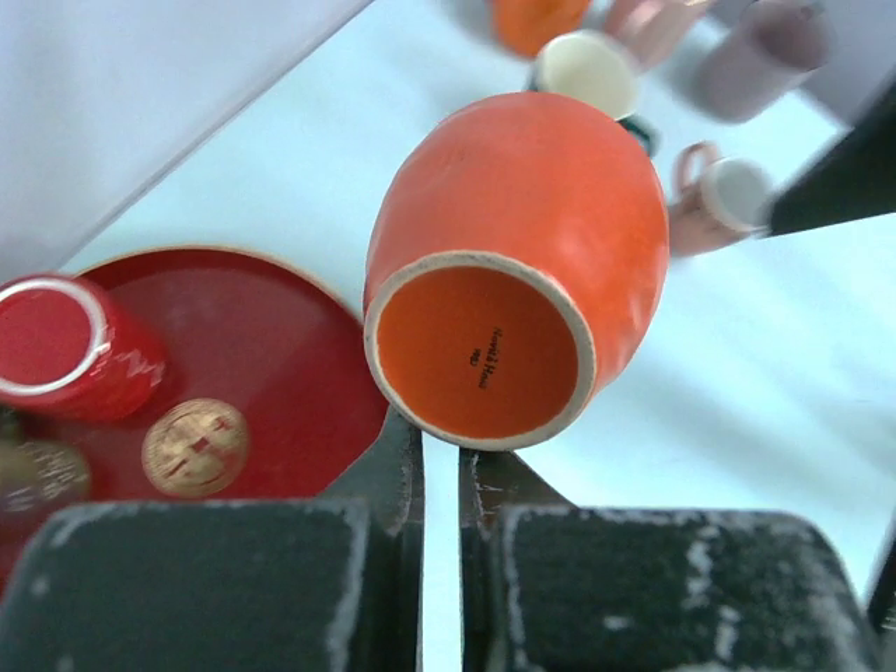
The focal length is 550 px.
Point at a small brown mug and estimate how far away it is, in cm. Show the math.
Location: (720, 209)
Edges: (720, 154), (720, 247)
Apparent size = 247 - 154 = 93 px
Real size ~ 7.9 cm
Depth = focal length * real size / apparent size = 550 * 7.9 / 93 = 46.7 cm
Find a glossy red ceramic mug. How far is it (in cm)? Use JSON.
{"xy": [79, 360], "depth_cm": 31.8}
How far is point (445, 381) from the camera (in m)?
0.10
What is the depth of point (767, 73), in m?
0.52
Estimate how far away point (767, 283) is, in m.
0.55
